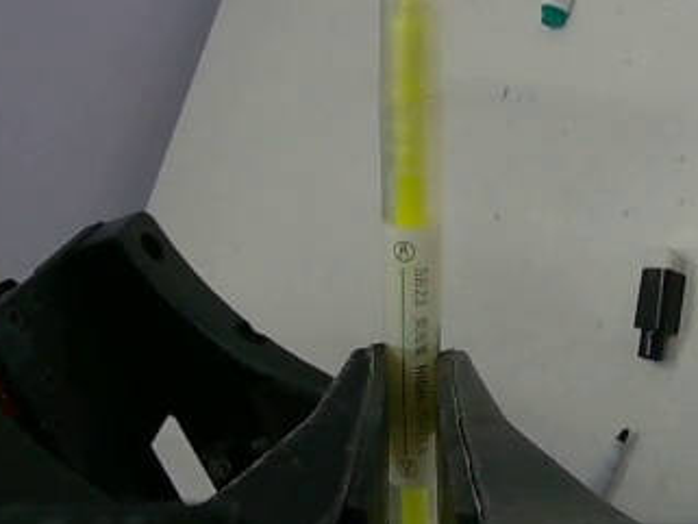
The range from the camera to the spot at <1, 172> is 67.5 cm.
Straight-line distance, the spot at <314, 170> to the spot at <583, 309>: 22.9 cm.
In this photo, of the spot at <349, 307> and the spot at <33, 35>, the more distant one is the spot at <33, 35>.
